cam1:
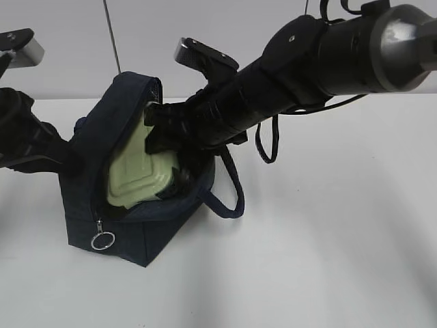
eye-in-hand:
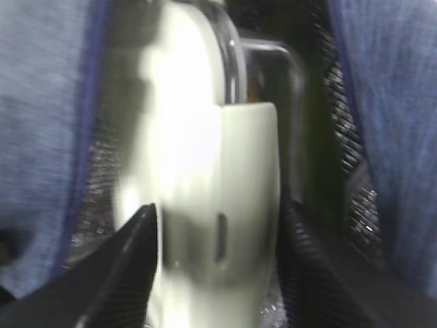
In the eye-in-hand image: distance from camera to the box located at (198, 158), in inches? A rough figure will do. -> 4
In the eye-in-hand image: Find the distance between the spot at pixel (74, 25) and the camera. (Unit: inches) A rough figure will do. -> 4
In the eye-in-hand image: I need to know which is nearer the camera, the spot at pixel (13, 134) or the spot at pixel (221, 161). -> spot at pixel (221, 161)
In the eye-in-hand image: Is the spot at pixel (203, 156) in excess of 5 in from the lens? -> no
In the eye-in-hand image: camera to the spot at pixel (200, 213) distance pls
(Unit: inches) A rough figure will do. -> 4
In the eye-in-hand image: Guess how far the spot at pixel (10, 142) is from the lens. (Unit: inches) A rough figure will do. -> 5
